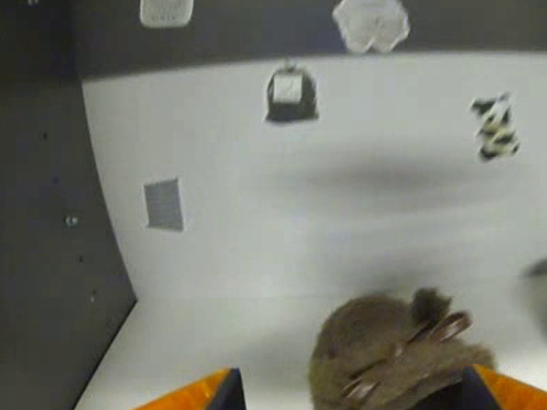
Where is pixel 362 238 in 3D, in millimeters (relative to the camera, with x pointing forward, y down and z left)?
(324, 29, -66)

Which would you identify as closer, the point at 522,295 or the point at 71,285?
the point at 71,285

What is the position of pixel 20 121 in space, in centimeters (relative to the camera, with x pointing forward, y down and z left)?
(22.0, -5.0, 14.6)

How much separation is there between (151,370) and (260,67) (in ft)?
0.79

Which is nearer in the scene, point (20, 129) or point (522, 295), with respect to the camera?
point (20, 129)

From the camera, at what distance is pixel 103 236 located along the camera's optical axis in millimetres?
320

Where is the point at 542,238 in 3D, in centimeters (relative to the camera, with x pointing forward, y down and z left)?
(31.3, 3.4, -21.6)

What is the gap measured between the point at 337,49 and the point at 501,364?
25.6 centimetres

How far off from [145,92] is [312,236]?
16.7 cm

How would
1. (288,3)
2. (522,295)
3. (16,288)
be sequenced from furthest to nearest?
1. (522,295)
2. (288,3)
3. (16,288)

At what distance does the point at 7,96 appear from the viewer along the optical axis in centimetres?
20.7

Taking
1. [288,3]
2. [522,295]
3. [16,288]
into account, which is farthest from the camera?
[522,295]

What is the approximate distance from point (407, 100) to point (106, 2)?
0.715 ft

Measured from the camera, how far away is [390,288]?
1.125 ft

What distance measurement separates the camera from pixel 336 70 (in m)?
0.27

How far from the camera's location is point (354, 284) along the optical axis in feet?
1.13

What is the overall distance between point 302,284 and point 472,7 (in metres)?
0.26

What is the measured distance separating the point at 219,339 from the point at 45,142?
0.639 ft

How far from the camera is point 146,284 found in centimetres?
35.7

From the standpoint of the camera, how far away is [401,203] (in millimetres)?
309

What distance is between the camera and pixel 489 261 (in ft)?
1.07

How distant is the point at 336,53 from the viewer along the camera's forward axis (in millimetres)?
264
